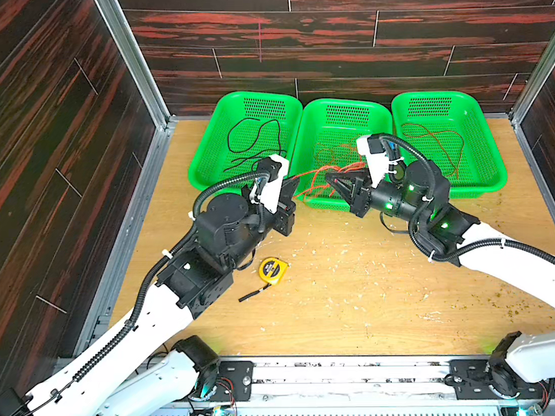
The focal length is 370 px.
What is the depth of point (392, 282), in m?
0.887
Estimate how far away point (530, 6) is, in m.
0.947
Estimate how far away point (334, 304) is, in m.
0.853
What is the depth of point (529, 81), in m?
1.135
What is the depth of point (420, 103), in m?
1.177
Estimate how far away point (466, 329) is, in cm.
82.4
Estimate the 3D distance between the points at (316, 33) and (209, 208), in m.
0.642
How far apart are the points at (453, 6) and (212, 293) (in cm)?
86.2
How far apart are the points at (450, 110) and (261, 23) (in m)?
0.643
